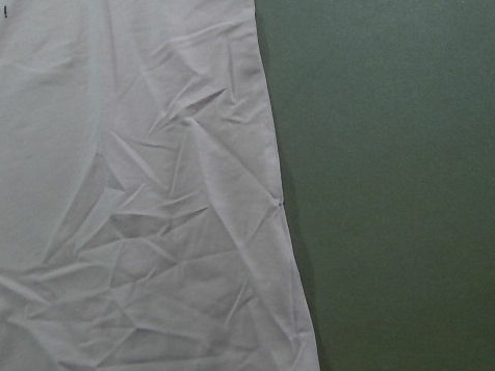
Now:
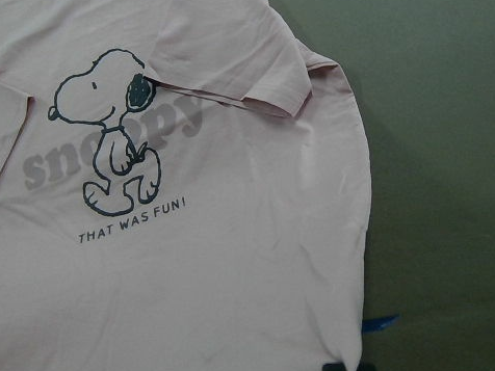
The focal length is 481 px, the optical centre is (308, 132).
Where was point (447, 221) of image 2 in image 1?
[462, 308]
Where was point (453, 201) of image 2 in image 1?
[470, 270]
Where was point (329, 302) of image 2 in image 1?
out of view
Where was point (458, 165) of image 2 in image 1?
[473, 207]
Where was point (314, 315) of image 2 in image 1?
out of view
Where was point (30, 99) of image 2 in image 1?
out of view
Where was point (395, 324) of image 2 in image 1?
out of view
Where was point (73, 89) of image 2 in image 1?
out of view
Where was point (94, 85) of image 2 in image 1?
out of view
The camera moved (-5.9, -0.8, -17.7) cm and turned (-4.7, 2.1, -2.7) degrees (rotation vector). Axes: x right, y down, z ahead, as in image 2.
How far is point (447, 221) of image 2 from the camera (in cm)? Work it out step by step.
In image 1: (462, 308)
Lens distortion: small
Without the rotation = (462, 308) rotated by (4.7, -2.1, 2.7) degrees = (432, 269)
Parallax in y = 269 − 221 = 48 px
Pixels from centre = 269 − 132 = 137 px
Depth = (focal length × move down − pixels from centre × move ahead) ÷ parallax = (481 × (-0.8) − 137 × (-17.7)) ÷ 48 = (-384.8 − (-2424.9)) ÷ 48 = 2040.1 ÷ 48 = 42.5 cm
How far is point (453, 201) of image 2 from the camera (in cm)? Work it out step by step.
In image 1: (470, 270)
Lens distortion: small
Without the rotation = (470, 270) rotated by (4.7, -2.1, 2.7) degrees = (442, 234)
Parallax in y = 234 − 201 = 33 px
Pixels from centre = 234 − 132 = 102 px
Depth = (focal length × move down − pixels from centre × move ahead) ÷ parallax = (481 × (-0.8) − 102 × (-17.7)) ÷ 33 = (-384.8 − (-1805.4)) ÷ 33 = 1420.6 ÷ 33 = 43.0 cm
